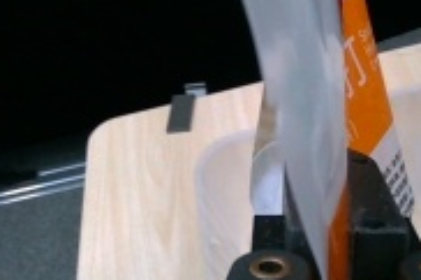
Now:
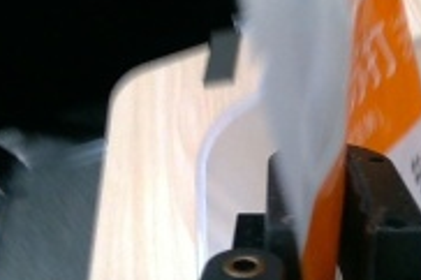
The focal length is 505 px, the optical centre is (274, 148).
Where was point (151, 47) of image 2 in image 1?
[78, 99]
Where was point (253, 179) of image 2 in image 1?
[224, 188]
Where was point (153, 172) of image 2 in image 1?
[127, 194]
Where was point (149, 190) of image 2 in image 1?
[124, 207]
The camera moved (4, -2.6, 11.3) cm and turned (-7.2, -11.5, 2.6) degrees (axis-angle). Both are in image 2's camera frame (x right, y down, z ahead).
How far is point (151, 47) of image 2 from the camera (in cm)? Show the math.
Match in image 1: (78, 99)
Lens distortion: small
Corrected for the turn = (78, 99) rotated by (7.2, 11.5, -2.6) degrees = (182, 45)
Disparity in x = 182 - 151 = 31 px
Pixels from centre = 182 - 274 = -92 px
Depth = (focal length * move right - pixels from centre * move ahead) / disparity = (505 * 4 - (-92) * 11.3) / 31 = (2020 - (-1039.6)) / 31 = 3059.6 / 31 = 98.7 cm
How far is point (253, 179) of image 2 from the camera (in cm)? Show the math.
Match in image 1: (224, 188)
Lens distortion: small
Corrected for the turn = (224, 188) rotated by (7.2, 11.5, -2.6) degrees = (326, 124)
Disparity in x = 326 - 253 = 73 px
Pixels from centre = 326 - 274 = 52 px
Depth = (focal length * move right - pixels from centre * move ahead) / disparity = (505 * 4 - 52 * 11.3) / 73 = (2020 - 587.6) / 73 = 1432.4 / 73 = 19.6 cm
